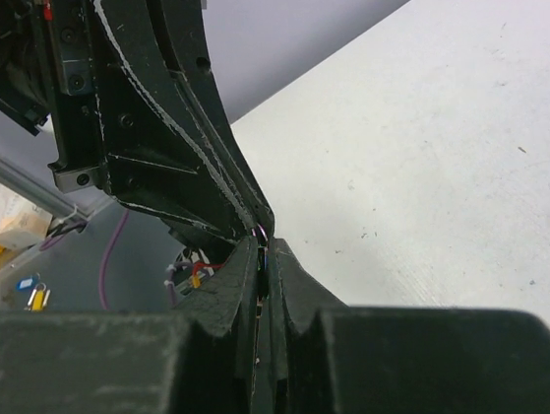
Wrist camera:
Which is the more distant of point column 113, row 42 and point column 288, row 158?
point column 288, row 158

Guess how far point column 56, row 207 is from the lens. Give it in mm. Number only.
743

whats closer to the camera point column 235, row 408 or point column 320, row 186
point column 235, row 408

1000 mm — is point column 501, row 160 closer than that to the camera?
Yes

